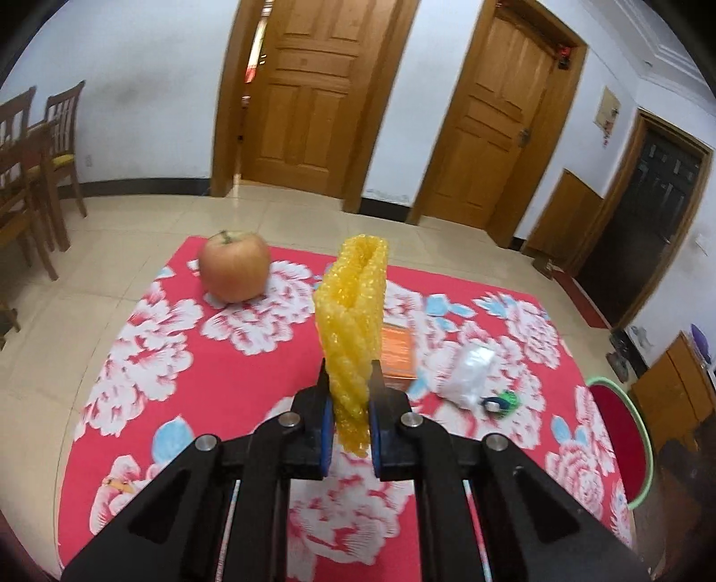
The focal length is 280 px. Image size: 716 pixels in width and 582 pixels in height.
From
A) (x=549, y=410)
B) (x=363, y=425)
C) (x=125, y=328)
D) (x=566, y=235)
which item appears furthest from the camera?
(x=566, y=235)

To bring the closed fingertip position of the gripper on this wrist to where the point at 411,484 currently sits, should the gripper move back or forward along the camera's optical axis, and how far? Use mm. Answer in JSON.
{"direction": "forward", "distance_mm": 27}

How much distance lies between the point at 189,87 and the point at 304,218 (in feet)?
3.728

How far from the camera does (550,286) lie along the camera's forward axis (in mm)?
1833

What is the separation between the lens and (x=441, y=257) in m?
1.623

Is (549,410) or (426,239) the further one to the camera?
(426,239)

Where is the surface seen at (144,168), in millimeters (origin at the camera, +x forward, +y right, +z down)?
(1294, -1419, -864)

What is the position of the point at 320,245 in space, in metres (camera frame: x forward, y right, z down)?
(1.398, -0.178, -0.265)

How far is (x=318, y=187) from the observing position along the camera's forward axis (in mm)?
1841

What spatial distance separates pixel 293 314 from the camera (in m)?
0.255

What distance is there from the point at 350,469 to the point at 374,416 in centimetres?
11.2

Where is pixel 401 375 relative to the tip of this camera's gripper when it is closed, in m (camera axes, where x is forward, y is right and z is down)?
(0.048, 0.031, 0.019)

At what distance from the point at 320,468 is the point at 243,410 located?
5.33 inches

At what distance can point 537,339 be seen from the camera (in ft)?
1.049

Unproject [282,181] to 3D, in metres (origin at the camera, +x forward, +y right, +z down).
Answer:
(1.824, -0.525, -0.828)

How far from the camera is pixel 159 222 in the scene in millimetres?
1230

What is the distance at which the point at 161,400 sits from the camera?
0.154 meters

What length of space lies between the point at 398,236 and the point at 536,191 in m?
1.268

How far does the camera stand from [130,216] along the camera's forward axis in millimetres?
1210

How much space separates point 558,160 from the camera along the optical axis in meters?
1.536

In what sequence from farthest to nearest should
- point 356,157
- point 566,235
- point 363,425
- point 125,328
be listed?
point 566,235
point 356,157
point 125,328
point 363,425

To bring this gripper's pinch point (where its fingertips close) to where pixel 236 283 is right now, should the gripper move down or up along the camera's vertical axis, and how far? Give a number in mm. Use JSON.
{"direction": "up", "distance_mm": 46}

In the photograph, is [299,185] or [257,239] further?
[299,185]

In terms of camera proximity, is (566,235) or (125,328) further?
(566,235)

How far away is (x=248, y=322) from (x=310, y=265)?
0.112m

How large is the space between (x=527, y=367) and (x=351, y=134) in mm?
1752

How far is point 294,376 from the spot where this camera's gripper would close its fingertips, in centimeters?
9.3
